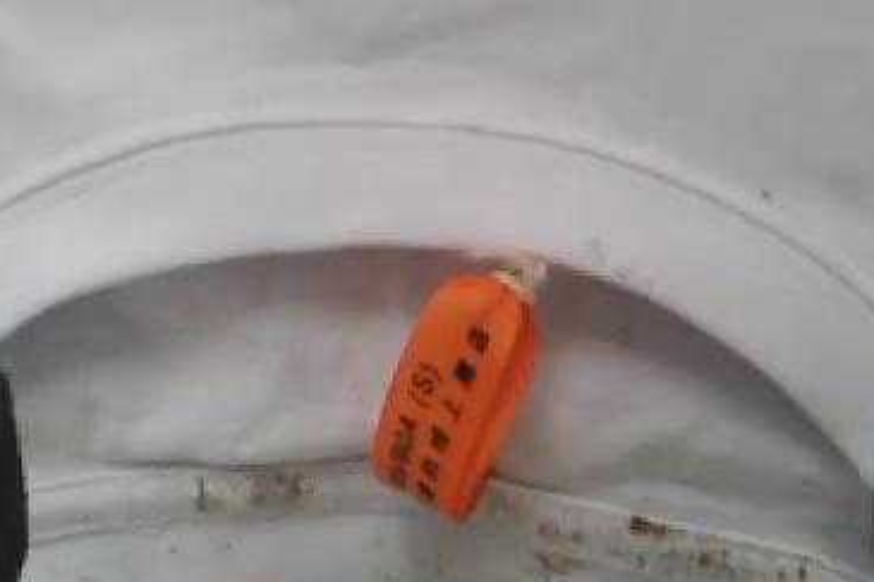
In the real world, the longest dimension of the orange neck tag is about 3.4 cm.
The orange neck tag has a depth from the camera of 15.3 cm.
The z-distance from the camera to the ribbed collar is 16.5 cm.
